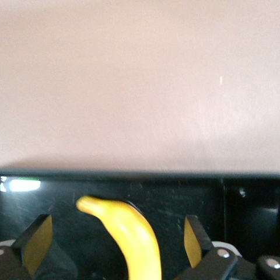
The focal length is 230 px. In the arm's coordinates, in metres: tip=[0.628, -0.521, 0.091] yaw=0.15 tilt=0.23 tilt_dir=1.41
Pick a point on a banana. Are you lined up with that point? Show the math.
Banana: at (133, 234)
Spot straight below the gripper: (118, 211)
Offset right in the image ≈ 0.015 m
Offset up in the image ≈ -0.021 m
Image right, in the arm's axes = (cos(yaw), sin(yaw)) = (cos(0.15), sin(0.15)) = (0.989, 0.149)
Image up, in the arm's axes = (-sin(yaw), cos(yaw)) = (-0.149, 0.989)
Move = offset right × image right + offset up × image up = 0.015 × (0.989, 0.149) + (-0.021) × (-0.149, 0.989) = (0.018, -0.019) m
Target = tip + move = (0.628, -0.521) + (0.018, -0.019) = (0.646, -0.540) m
Distance to move = √(0.018² + (-0.019)²) = 0.026 m
Lined up (within 0.02 m)? 0.026 ≥ 0.02, so no
